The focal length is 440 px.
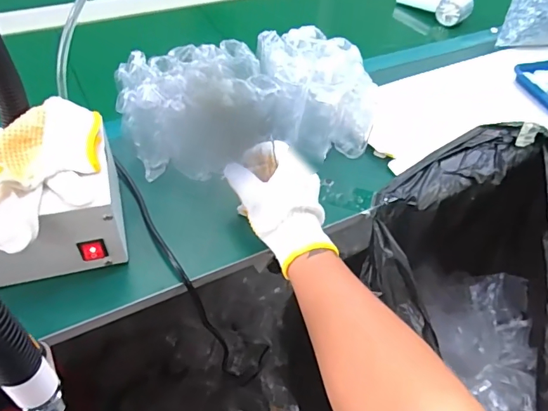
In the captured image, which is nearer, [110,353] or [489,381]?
[489,381]

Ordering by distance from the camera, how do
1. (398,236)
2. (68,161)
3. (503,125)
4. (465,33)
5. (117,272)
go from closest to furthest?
(68,161), (117,272), (398,236), (503,125), (465,33)

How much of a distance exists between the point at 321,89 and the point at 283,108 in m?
0.06

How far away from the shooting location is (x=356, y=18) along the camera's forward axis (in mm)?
1660

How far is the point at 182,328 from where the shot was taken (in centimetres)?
106.5

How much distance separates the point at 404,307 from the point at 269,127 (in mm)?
299

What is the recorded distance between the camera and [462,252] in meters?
0.86

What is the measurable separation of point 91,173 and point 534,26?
2.777ft

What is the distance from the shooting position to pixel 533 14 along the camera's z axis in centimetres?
83.1

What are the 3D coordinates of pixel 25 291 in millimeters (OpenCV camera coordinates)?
(-251, 87, 445)

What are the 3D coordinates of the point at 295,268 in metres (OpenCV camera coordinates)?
(0.021, 0.063, 0.441)

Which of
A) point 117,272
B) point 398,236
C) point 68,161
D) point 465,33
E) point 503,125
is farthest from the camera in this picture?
point 465,33

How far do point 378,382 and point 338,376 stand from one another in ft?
0.14

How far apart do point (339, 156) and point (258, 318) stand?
620 mm

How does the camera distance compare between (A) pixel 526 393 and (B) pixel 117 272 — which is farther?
(A) pixel 526 393

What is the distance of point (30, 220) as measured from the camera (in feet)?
1.28

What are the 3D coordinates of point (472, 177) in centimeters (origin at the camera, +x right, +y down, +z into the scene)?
(28.1, -3.9, 62.6)

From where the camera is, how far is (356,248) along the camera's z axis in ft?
2.00

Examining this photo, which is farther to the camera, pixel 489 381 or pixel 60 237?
pixel 489 381

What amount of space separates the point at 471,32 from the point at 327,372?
0.85m

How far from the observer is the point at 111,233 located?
446 mm

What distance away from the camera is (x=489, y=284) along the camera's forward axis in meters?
0.85

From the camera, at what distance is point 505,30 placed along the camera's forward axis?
34.15 inches
